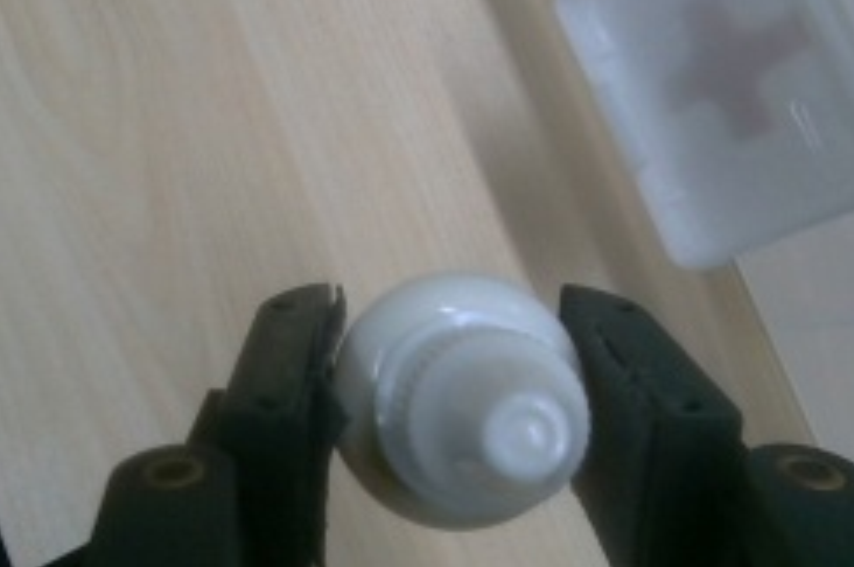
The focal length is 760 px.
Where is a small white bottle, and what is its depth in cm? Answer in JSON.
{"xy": [470, 418], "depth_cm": 7.4}
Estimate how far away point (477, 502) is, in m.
0.078
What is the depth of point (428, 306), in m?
0.087
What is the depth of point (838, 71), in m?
0.130
